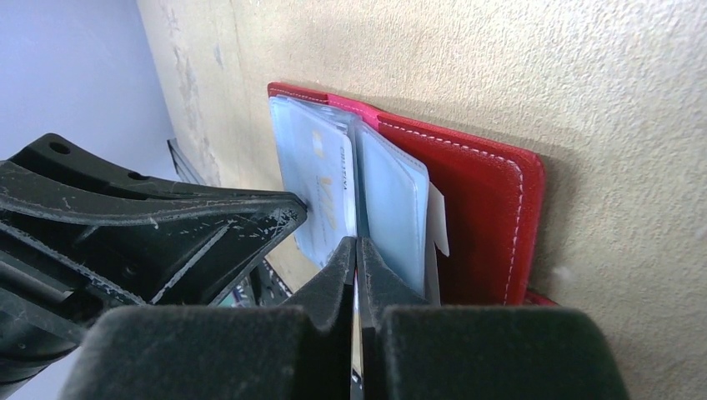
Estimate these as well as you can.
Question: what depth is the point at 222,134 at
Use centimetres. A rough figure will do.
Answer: 33 centimetres.

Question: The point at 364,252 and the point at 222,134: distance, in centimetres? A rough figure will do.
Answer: 26 centimetres.

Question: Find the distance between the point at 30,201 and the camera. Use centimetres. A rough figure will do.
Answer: 13 centimetres.

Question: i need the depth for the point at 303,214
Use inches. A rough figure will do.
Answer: 7 inches.

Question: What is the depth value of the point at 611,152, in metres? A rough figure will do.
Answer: 0.07 metres.

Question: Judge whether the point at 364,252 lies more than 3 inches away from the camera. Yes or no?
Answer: Yes.

